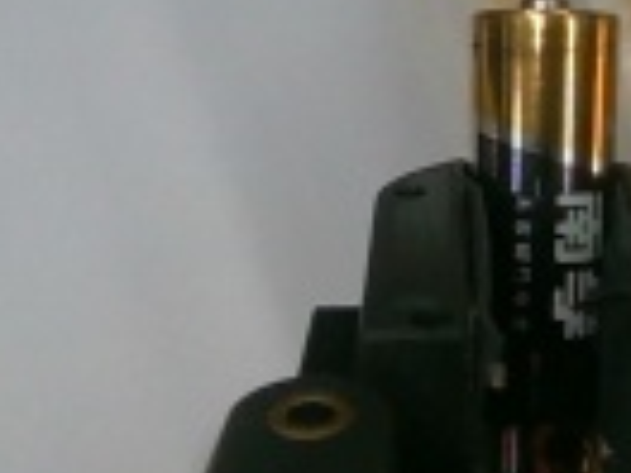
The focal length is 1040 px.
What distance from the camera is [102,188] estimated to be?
1.382 feet

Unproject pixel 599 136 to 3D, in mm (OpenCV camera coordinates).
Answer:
(28, -10, 99)

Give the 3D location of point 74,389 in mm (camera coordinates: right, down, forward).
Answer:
(-89, 57, 404)

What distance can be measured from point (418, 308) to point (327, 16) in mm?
371

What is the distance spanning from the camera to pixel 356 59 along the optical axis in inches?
17.07

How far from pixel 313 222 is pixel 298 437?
1.140ft

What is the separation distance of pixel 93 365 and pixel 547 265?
0.327m

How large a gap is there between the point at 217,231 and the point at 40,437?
100mm

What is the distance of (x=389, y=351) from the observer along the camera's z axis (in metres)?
0.077

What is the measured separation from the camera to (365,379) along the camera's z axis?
78mm

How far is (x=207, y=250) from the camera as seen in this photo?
0.416 metres

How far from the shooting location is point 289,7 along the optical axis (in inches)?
17.27

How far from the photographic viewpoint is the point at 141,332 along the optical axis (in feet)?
1.341

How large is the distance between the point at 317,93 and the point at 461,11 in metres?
0.072

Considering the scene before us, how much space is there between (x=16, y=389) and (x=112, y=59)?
135 mm

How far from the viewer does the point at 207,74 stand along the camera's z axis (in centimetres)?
43.2

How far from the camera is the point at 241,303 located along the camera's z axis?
1.349ft

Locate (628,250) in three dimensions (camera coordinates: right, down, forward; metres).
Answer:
(0.028, 0.001, 0.090)
